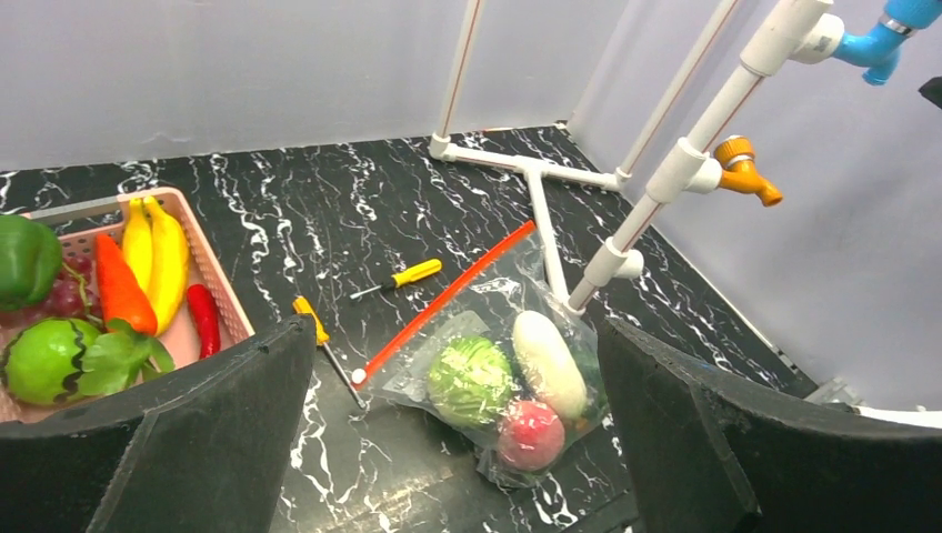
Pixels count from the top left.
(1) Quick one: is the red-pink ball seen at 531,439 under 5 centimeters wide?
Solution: No
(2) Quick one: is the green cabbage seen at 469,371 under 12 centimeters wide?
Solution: Yes
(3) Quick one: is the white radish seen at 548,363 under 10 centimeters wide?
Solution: Yes
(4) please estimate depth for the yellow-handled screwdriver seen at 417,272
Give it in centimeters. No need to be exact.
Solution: 69 centimeters.
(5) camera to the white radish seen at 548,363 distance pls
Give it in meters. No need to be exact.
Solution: I'd estimate 0.53 meters.
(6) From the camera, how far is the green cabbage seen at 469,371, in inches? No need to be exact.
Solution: That's 20 inches.
